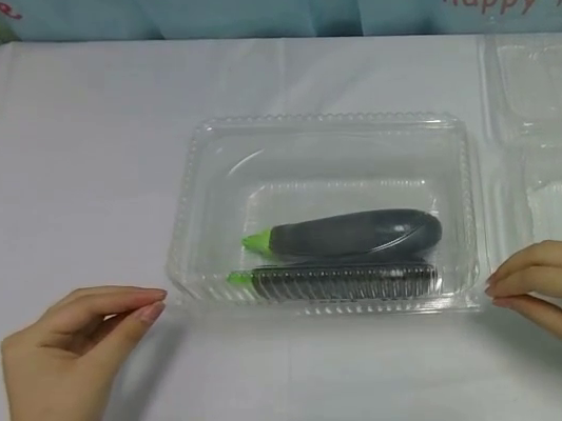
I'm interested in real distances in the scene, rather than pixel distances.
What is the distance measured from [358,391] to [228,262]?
0.159 m

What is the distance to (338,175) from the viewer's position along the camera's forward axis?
45.4 centimetres

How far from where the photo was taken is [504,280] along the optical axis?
28.0 cm

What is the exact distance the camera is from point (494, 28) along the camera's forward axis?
1.548ft

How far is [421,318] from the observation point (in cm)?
38.0

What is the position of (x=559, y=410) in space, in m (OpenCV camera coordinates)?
(0.202, 0.166, 0.315)

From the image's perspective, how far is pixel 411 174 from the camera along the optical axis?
43.5 centimetres

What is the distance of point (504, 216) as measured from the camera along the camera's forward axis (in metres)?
0.401

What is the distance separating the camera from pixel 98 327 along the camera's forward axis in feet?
1.203

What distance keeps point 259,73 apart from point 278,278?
0.813 ft

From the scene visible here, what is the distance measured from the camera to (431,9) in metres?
0.495

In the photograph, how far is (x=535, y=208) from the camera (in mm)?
395

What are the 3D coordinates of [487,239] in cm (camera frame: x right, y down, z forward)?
(17.4, 2.6, 39.5)

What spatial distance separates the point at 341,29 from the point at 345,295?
0.316m

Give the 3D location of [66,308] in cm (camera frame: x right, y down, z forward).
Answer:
(-12.0, 6.5, 32.7)
